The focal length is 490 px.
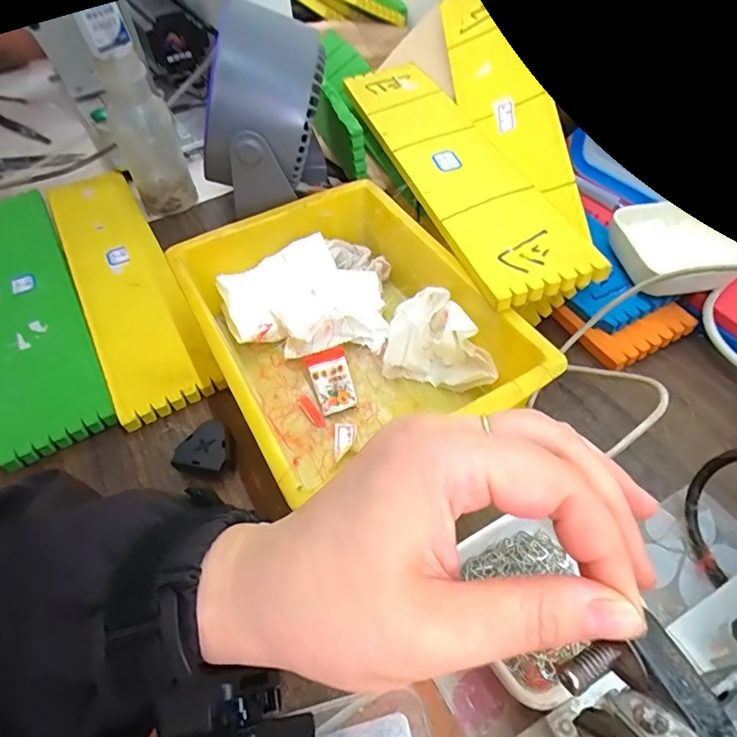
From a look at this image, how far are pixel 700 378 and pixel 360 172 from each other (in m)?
0.33

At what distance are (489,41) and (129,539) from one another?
20.80 inches

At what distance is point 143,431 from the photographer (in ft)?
1.17

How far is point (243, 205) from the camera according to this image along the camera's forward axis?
0.46 metres

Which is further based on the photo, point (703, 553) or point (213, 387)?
point (213, 387)

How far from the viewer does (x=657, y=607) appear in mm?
272

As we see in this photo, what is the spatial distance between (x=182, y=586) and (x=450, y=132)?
1.380 feet

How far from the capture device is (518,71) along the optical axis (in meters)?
0.45

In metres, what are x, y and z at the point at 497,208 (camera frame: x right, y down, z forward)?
(0.096, -0.119, 0.364)

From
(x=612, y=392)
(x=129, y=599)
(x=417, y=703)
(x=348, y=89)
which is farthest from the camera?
(x=348, y=89)

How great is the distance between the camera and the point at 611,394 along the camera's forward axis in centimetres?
35.9

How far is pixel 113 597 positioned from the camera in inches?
6.60

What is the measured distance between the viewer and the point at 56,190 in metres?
0.58

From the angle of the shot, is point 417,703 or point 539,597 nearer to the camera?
point 539,597

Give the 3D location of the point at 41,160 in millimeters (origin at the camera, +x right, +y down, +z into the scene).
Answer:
(-394, -251, 589)

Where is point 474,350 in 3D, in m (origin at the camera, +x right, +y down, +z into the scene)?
(0.073, -0.012, 0.337)

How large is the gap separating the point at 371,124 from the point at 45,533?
1.402 feet

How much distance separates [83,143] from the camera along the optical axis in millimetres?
616

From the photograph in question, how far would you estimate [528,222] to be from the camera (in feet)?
1.14

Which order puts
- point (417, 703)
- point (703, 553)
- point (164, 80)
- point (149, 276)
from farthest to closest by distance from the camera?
point (164, 80) > point (149, 276) > point (703, 553) > point (417, 703)

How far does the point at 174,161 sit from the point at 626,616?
546 mm

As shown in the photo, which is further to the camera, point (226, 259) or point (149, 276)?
point (149, 276)

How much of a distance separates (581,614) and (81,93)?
85.9 centimetres
